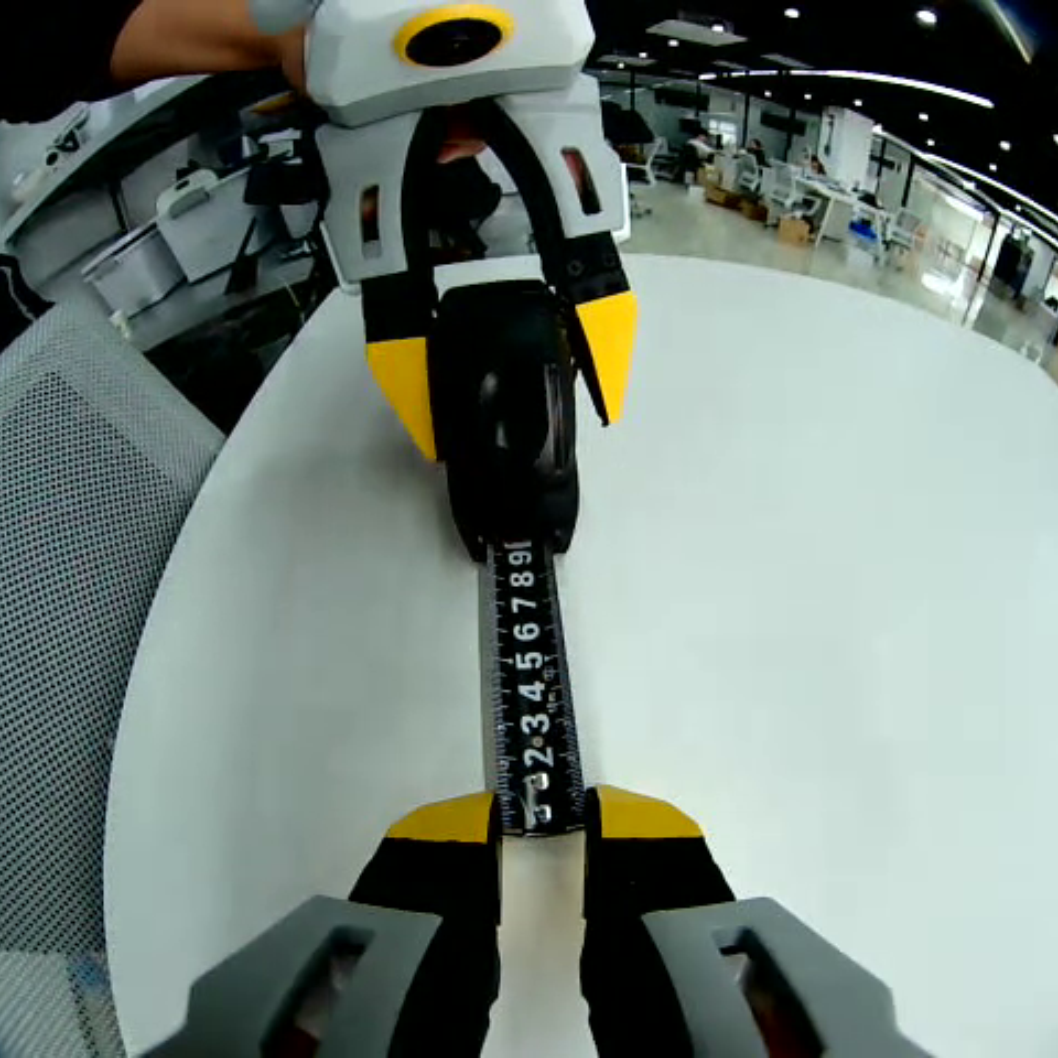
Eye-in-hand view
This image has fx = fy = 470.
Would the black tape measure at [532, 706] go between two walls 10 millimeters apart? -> Nope.
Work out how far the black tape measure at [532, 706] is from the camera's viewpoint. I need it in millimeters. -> 129 millimeters.
